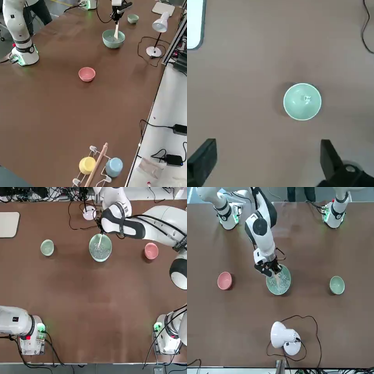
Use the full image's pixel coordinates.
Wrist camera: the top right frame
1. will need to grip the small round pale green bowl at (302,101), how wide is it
12.4 centimetres
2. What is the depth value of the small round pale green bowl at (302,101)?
60.4 centimetres
